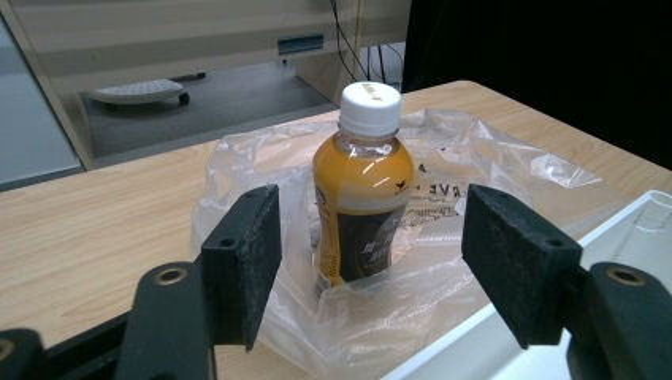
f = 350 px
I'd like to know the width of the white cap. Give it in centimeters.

about 2.8 centimetres

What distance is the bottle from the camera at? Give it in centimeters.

about 17.3 centimetres

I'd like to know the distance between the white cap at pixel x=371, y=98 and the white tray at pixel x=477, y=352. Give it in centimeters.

about 15.1 centimetres

